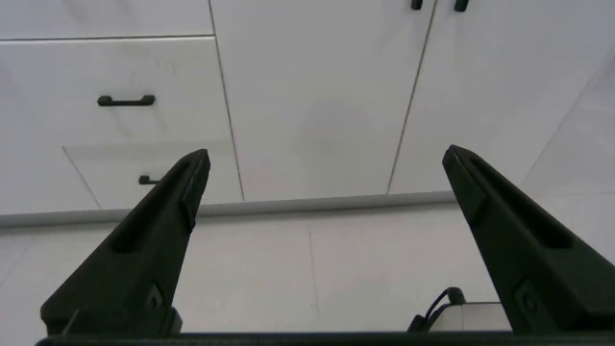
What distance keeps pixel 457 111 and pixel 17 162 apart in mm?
998

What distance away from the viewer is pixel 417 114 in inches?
27.43

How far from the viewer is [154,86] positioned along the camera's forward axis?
60.5cm

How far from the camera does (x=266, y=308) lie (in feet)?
2.425

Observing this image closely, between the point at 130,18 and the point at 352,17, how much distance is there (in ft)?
1.258

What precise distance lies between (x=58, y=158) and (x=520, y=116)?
1060 millimetres

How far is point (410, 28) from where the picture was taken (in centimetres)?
58.4

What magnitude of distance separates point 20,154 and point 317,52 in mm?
688

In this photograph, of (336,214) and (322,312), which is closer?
(322,312)

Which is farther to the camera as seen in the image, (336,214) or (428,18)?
(336,214)

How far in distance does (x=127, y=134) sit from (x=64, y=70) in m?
0.153

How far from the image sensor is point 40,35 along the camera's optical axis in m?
0.543

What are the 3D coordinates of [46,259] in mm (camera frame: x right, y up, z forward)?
(-685, -209, 826)

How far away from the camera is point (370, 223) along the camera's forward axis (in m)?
0.913

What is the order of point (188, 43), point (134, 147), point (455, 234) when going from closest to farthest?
point (188, 43), point (134, 147), point (455, 234)

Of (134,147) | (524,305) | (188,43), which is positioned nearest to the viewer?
(524,305)

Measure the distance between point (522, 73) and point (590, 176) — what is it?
0.719 meters

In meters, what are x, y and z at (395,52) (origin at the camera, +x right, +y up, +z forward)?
(0.172, 0.247, 0.611)

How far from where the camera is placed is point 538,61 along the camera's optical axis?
640mm

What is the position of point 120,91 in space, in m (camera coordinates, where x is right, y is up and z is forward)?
(-0.361, 0.170, 0.606)

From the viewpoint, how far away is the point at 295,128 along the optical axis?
2.295ft

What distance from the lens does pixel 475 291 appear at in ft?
2.566

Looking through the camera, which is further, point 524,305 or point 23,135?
point 23,135
